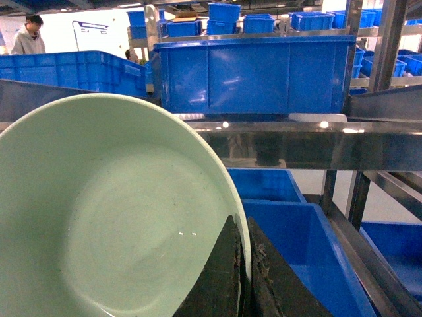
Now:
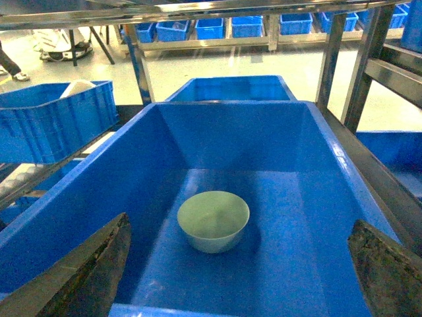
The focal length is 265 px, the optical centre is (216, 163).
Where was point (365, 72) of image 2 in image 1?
[364, 174]
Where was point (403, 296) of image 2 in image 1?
on the gripper
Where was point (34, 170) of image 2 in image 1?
hidden
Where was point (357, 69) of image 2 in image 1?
[356, 171]
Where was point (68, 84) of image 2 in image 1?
hidden
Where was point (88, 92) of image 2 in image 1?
hidden
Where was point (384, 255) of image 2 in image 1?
on the gripper
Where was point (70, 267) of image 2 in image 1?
on the gripper
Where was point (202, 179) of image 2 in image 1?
hidden
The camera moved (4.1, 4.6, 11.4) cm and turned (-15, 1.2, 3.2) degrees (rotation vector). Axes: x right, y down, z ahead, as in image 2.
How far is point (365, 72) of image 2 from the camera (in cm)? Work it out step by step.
Match in image 1: (364, 174)
Lens distortion: small
Corrected for the turn = (364, 174) rotated by (15, -1.2, -3.2) degrees = (359, 96)
Disparity in y = 96 − 72 = 24 px
Pixels from centre = 96 − 163 = -67 px
Depth = (focal length × move down − pixels from centre × move ahead) / disparity = (265 × 4.6 − (-67) × 11.4) / 24 = (1219 − (-763.8)) / 24 = 1982.8 / 24 = 82.6 cm
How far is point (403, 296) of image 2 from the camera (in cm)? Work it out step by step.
Match in image 1: it moves with the camera, so can't triangulate
Estimated depth ≈ 7.4 cm
